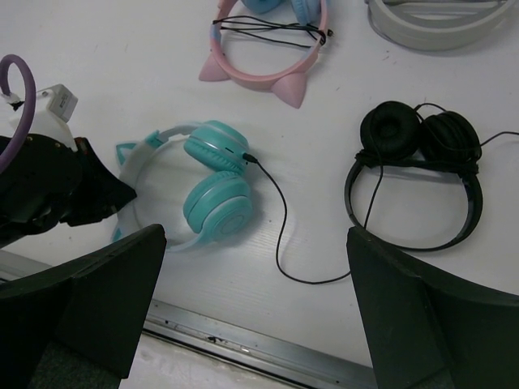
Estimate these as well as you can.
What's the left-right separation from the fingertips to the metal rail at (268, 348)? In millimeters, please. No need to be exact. 8mm right
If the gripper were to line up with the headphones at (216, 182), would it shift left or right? Left
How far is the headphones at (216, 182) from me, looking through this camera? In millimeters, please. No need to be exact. About 364mm
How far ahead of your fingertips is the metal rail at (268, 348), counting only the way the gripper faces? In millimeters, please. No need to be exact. About 19mm
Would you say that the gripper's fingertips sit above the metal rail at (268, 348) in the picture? Yes
